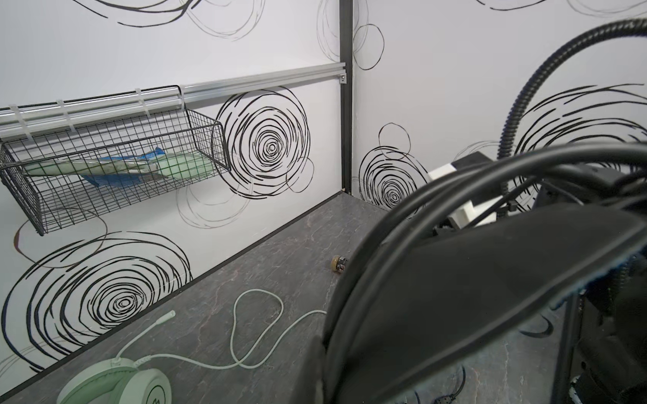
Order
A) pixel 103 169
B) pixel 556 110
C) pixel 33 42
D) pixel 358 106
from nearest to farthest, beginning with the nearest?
pixel 103 169
pixel 33 42
pixel 556 110
pixel 358 106

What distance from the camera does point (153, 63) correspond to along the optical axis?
1.654 ft

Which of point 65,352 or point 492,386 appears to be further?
point 65,352

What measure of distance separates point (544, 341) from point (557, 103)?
45.1 centimetres

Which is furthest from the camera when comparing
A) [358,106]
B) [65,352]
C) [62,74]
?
[358,106]

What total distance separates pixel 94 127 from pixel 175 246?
0.304 m

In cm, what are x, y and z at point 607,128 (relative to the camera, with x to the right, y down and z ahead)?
(55.2, -13.3, 47.8)

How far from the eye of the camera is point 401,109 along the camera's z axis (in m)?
0.775

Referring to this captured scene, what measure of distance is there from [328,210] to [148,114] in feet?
1.866

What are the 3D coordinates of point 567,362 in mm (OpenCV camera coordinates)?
(423, 260, 429)

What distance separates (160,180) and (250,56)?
1.200 ft

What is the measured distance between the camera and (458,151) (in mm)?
697

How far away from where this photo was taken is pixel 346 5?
2.487ft

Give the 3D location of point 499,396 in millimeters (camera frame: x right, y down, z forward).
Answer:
(293, 303, 418)

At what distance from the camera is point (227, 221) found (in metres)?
0.736

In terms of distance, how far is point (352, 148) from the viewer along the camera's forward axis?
979 millimetres

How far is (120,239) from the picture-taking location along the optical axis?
1.878ft

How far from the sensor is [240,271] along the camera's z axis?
69.2cm

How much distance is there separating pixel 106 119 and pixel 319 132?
56.0 centimetres

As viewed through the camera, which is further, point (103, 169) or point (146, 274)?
point (146, 274)

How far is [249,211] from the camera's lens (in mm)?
777

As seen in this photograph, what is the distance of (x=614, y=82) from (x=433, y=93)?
13.33 inches
